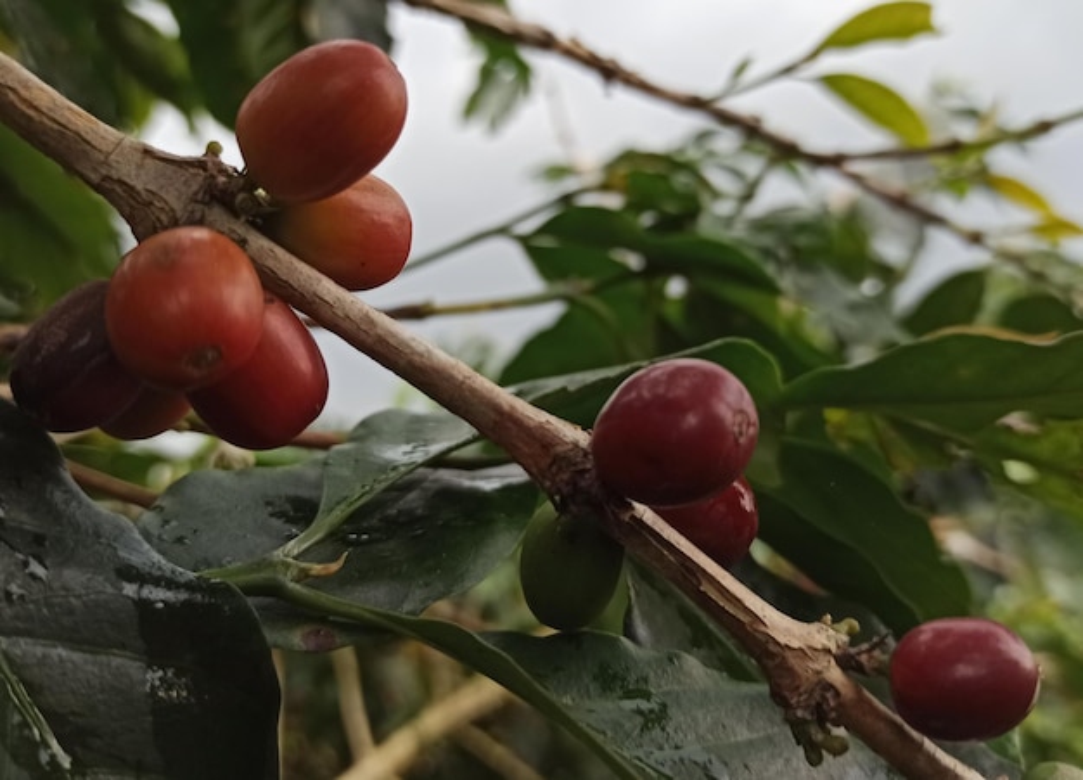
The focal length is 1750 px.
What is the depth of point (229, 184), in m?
0.172
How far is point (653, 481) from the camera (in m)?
0.160
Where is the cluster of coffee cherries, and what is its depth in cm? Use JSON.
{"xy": [215, 286], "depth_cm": 15.7}
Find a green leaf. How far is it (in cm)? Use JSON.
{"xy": [357, 514], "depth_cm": 20.9}
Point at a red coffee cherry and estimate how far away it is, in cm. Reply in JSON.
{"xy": [675, 433], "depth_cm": 15.8}
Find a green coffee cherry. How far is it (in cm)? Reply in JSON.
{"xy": [568, 569], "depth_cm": 17.8}
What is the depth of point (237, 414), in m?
0.171
